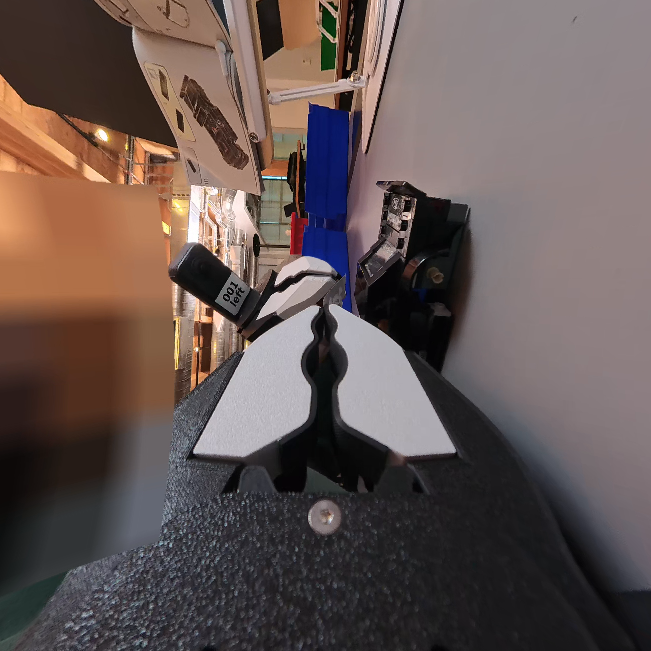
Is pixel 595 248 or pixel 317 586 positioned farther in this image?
pixel 595 248

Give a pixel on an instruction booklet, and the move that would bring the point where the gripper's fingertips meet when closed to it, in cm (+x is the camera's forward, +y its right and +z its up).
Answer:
(204, 116), offset (22.0, -16.1, 27.1)

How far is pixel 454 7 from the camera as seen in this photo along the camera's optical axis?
13.9 cm

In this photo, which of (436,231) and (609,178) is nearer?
(609,178)

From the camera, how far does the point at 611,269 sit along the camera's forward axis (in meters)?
0.060

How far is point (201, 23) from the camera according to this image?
27.4 cm

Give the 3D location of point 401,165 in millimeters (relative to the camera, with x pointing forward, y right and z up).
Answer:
(224, 63, 131)

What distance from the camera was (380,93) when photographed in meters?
0.316

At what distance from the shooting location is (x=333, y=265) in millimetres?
582

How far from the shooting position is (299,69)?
4.247 metres

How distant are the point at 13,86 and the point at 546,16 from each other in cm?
75.4

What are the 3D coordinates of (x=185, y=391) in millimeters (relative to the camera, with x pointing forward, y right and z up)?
(3797, -1949, -912)

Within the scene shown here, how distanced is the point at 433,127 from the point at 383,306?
112 mm

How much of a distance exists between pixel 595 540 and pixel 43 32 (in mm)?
656

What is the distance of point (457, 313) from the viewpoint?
126 mm

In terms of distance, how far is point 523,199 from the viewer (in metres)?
0.087

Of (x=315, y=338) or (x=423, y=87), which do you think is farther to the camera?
(x=423, y=87)

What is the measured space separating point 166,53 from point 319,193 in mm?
389
